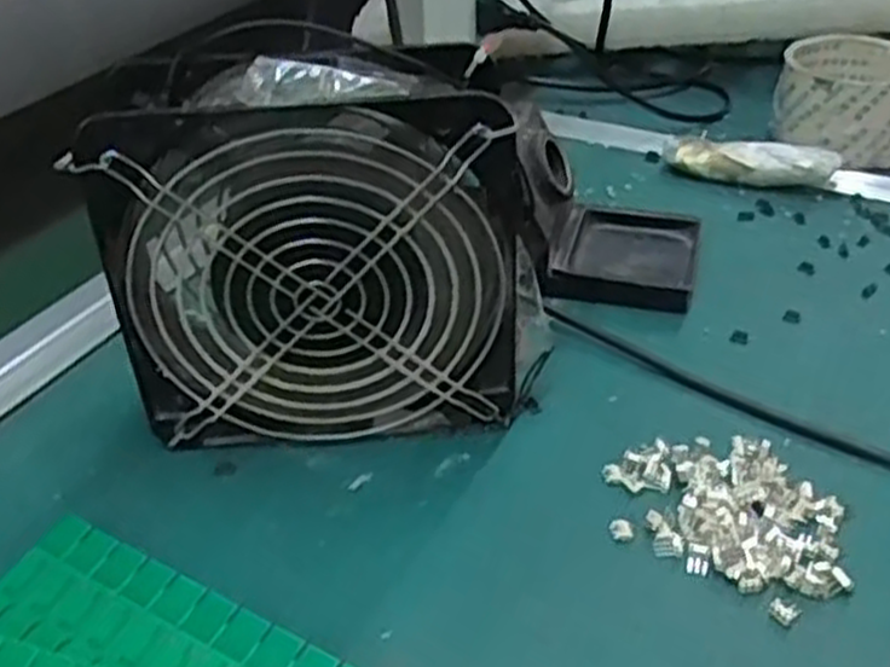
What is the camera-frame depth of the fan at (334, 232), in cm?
37.3
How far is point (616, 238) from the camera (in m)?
0.445
